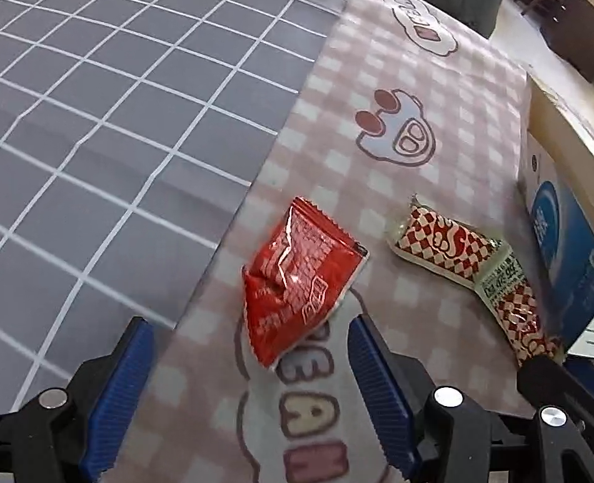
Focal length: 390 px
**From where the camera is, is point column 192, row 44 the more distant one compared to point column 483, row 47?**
No

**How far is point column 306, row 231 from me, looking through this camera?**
6.1 in

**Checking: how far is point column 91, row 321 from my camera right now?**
4.6 in

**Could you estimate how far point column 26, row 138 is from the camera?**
5.3 in

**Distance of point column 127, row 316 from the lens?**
4.8 in

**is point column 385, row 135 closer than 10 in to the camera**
Yes

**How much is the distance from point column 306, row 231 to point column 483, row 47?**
11.0 in

